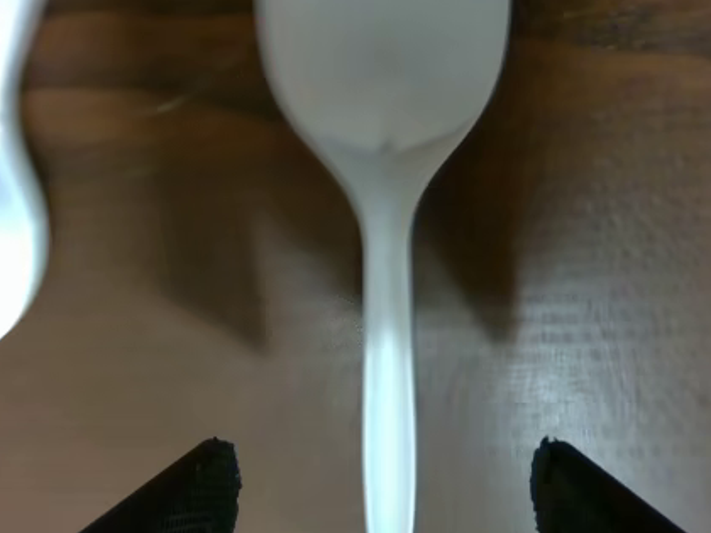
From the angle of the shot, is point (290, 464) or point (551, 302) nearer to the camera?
point (551, 302)

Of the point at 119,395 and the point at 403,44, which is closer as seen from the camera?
the point at 403,44

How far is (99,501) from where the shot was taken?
0.468ft

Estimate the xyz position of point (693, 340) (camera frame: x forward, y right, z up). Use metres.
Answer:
(0.104, 0.066, -0.015)

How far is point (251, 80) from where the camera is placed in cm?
9.4

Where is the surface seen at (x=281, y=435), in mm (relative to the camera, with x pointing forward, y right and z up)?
(126, -17, -39)

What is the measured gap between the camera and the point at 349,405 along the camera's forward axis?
0.120 metres

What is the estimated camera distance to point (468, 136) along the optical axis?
0.093 metres

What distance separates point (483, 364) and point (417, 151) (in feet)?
0.151

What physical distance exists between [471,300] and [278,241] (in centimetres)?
3.9

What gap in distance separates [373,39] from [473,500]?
0.337 feet

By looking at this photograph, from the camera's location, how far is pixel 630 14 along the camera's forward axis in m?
0.083

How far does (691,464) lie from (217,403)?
0.347 ft

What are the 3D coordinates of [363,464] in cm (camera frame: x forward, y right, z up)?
(12.7, 0.2, -4.6)

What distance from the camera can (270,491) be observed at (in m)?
0.134

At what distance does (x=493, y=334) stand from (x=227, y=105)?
0.066 metres

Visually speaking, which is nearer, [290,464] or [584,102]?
[584,102]

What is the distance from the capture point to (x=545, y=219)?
9.7cm

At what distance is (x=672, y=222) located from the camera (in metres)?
0.095

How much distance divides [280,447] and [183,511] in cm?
5.2

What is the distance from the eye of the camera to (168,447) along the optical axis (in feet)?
0.432
